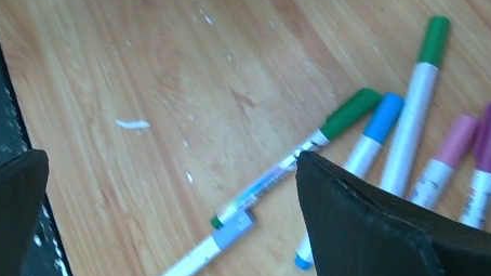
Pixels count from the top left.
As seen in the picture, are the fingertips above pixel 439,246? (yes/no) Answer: Yes.
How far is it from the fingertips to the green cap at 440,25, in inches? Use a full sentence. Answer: The distance separating the green cap at 440,25 from the fingertips is 7.9 in.
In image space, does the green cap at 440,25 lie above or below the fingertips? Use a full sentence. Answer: In the image, the green cap at 440,25 is above the fingertips.
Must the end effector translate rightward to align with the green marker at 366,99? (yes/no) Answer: yes
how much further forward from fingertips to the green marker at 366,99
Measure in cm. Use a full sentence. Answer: Along the gripper's pointing direction, the green marker at 366,99 lies ahead of the fingertips by 9.2 cm.
